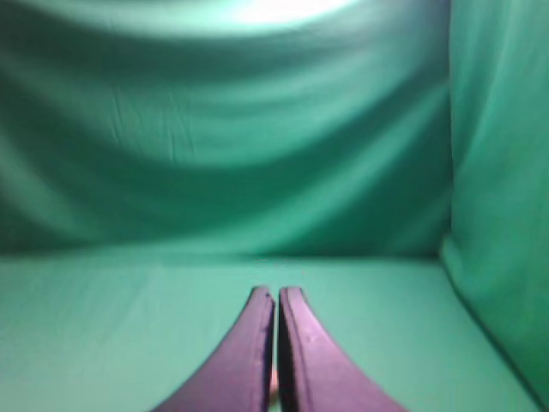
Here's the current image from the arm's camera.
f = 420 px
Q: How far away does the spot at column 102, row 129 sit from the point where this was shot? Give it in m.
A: 0.768 meters
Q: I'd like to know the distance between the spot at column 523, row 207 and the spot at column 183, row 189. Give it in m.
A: 0.560 meters
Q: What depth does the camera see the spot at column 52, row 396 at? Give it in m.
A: 0.519 meters
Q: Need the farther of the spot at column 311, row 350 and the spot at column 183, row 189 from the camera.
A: the spot at column 183, row 189
